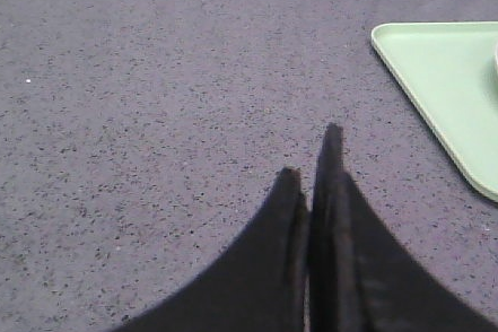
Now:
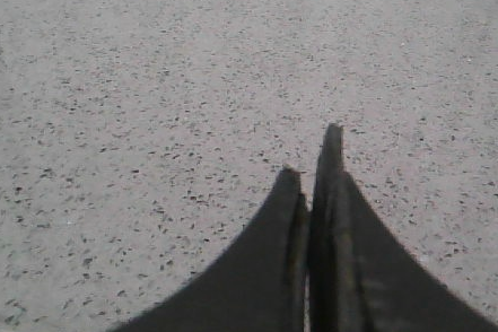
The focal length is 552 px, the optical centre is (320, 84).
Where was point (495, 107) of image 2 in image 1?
hidden
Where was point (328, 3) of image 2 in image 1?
[106, 113]
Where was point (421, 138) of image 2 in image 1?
hidden
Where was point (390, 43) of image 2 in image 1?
[170, 163]
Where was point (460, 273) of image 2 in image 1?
out of view
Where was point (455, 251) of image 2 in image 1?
out of view
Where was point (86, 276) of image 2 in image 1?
out of view
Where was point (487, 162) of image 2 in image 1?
hidden
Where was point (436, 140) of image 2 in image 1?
hidden
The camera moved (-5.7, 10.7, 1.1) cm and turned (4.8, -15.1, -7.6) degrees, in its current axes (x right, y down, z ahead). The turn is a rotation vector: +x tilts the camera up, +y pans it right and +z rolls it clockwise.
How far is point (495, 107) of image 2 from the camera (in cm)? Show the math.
In image 1: hidden, so can't triangulate
Estimated depth ≈ 30.9 cm
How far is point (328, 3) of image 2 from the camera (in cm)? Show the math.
In image 1: (106, 113)
Lens distortion: small
With the camera's turn undone = (106, 113) rotated by (-4.8, 15.1, 7.6) degrees = (255, 139)
Parallax in y = 139 − 3 = 136 px
Pixels from centre = 139 − 84 = 55 px
Depth = (focal length × move down − pixels from centre × move ahead) ÷ parallax = (552 × 10.7 − 55 × 1.1) ÷ 136 = (5906.4 − 60.5) ÷ 136 = 5845.9 ÷ 136 = 43.0 cm
